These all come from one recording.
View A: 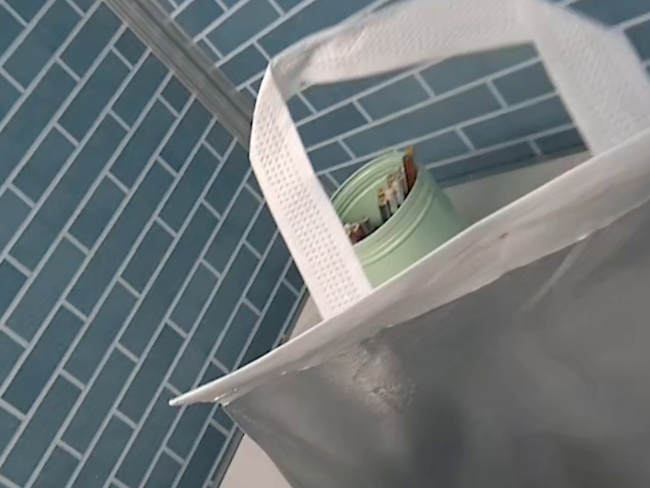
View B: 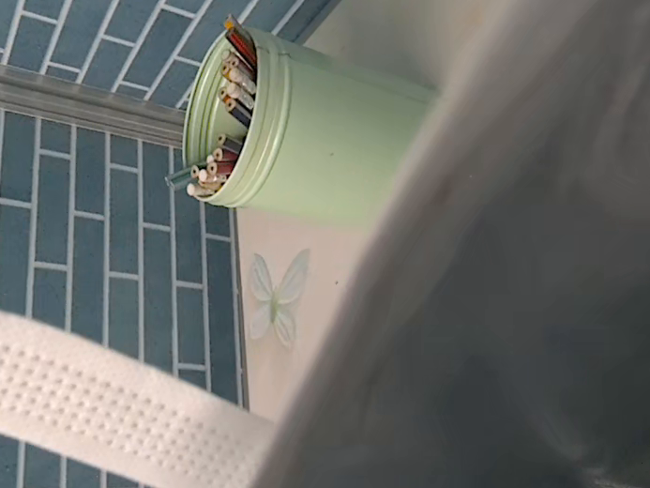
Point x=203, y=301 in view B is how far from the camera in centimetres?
74.2 cm

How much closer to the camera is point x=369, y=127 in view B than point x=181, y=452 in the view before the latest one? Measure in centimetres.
35.5 cm

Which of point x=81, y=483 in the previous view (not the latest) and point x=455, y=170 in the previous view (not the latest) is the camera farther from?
point x=455, y=170 in the previous view (not the latest)

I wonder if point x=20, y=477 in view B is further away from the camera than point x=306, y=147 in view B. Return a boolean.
true

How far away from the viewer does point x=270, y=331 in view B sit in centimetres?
63.4 cm

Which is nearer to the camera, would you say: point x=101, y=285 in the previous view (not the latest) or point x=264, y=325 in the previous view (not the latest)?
point x=101, y=285 in the previous view (not the latest)

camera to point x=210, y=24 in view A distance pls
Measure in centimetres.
80.5 cm

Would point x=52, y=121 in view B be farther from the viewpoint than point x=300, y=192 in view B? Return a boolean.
true

